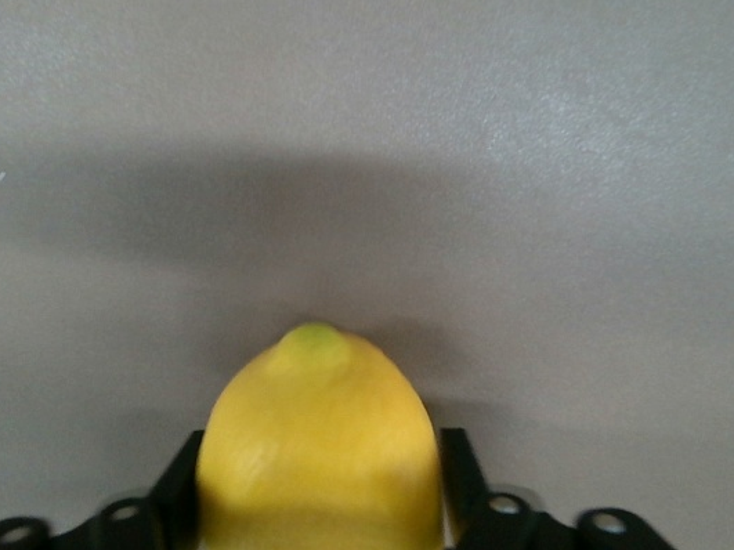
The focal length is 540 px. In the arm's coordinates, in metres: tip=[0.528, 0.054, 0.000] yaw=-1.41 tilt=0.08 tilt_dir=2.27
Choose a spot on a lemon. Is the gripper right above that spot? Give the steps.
Lemon: pixel (320, 456)
Spot straight below the gripper: (329, 451)
Gap right in the image ≈ 0.005 m
Gap up in the image ≈ 0.024 m
Image right, in the arm's axes = (cos(yaw), sin(yaw)) = (cos(-1.41), sin(-1.41)) = (0.160, -0.987)
Image up, in the arm's axes = (-sin(yaw), cos(yaw)) = (0.987, 0.160)
Move = gap right * image right + gap up * image up = 0.005 * (0.160, -0.987) + 0.024 * (0.987, 0.160) = (0.024, -0.001) m
New position = tip + move = (0.528, 0.054) + (0.024, -0.001) = (0.552, 0.053) m
Length of the move = sqrt(0.024^2 + (-0.001)^2) = 0.024 m
Lined up (within 0.02 m)? 0.024 >= 0.02, so no
